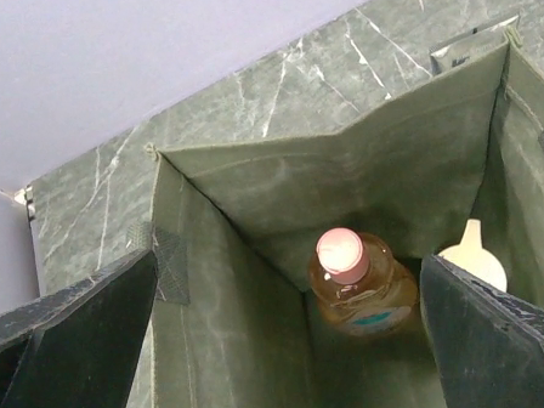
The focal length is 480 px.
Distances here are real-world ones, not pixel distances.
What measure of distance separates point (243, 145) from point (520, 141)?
15.1 cm

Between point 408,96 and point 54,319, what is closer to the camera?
point 54,319

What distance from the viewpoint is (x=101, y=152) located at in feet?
2.272

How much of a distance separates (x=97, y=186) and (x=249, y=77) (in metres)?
0.260

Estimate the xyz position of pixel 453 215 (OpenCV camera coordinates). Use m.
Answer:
(0.149, 0.010, 0.385)

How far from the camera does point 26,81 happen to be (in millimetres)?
580

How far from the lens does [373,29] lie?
63.6cm

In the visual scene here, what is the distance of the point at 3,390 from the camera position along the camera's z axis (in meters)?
0.081

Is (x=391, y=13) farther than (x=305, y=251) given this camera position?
Yes

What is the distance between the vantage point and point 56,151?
2.250 feet

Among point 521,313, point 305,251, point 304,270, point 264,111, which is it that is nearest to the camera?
point 521,313

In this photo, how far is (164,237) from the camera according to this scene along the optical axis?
250 millimetres

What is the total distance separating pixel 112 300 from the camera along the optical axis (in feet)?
0.402

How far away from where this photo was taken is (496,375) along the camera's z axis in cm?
9.5

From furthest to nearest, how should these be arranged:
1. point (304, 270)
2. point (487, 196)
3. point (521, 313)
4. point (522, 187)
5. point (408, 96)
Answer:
point (304, 270) > point (487, 196) > point (522, 187) > point (408, 96) > point (521, 313)

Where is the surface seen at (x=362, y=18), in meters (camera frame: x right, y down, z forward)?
(0.125, -0.255, 0.648)

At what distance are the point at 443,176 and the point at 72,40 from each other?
0.453 m

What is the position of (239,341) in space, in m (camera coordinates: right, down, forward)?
(-0.019, 0.082, 0.283)

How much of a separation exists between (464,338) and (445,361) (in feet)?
0.055

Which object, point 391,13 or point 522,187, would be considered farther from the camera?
point 391,13

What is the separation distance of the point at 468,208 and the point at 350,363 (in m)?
0.196

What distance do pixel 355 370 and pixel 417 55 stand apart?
392 millimetres

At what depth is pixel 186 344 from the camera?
23.7 centimetres
